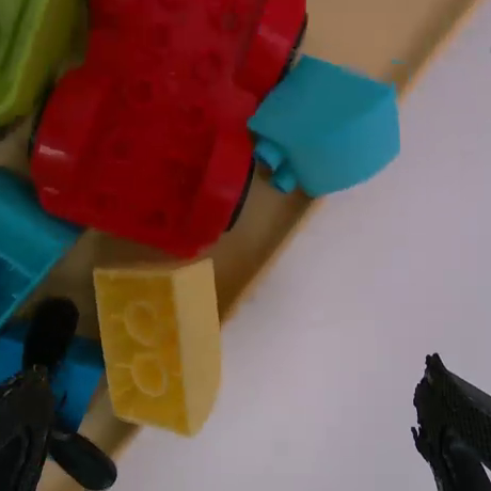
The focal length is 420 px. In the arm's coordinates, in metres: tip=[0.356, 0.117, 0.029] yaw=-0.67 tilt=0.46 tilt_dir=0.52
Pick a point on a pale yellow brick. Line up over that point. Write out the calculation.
Pale yellow brick: at (160, 346)
Where the gripper would land: (215, 353)
Gap right in the image ≈ -0.015 m
Gap up in the image ≈ 0.003 m
Image right, in the arm's axes = (cos(yaw), sin(yaw)) = (cos(-0.67), sin(-0.67)) = (0.784, -0.621)
Image up, in the arm's axes = (-sin(yaw), cos(yaw)) = (0.621, 0.784)
Move = gap right * image right + gap up * image up = -0.015 * (0.784, -0.621) + 0.003 * (0.621, 0.784) = (-0.010, 0.012) m
Target = tip + move = (0.356, 0.117) + (-0.010, 0.012) = (0.346, 0.129) m
Length of the move = sqrt((-0.010)^2 + 0.012^2) = 0.016 m
Lined up already (within 0.02 m)? 0.016 < 0.02, so yes
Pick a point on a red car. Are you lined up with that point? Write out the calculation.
Red car: at (162, 119)
Where the gripper would land: (215, 353)
Gap right in the image ≈ -0.014 m
Gap up in the image ≈ 0.066 m
Image right, in the arm's axes = (cos(yaw), sin(yaw)) = (cos(-0.67), sin(-0.67)) = (0.784, -0.621)
Image up, in the arm's axes = (-sin(yaw), cos(yaw)) = (0.621, 0.784)
Move = gap right * image right + gap up * image up = -0.014 * (0.784, -0.621) + 0.066 * (0.621, 0.784) = (0.030, 0.060) m
Target = tip + move = (0.356, 0.117) + (0.030, 0.060) = (0.386, 0.177) m
Length of the move = sqrt(0.030^2 + 0.060^2) = 0.067 m
Lined up (within 0.02 m)? 0.067 >= 0.02, so no
